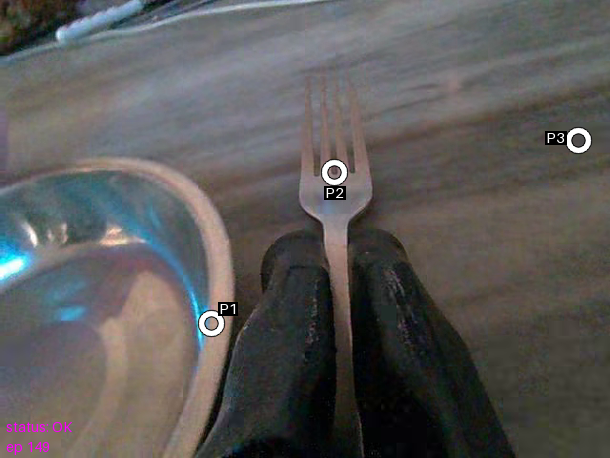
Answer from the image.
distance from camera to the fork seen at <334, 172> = 137 mm
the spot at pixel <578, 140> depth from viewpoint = 123 mm
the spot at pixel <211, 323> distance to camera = 82 mm
